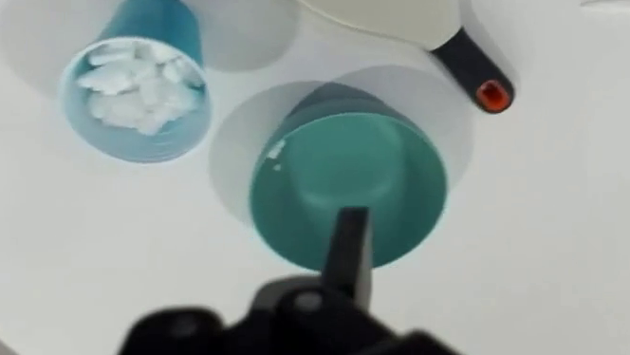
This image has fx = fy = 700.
### please estimate depth for the spot at (420, 70)
Measure in m. Round it.
about 0.61 meters

### Depth of the spot at (202, 305) from the viewer in m? Round it.
about 0.76 meters

### How far away from the viewer does the spot at (625, 173) sit in m? Round it.
about 0.69 meters

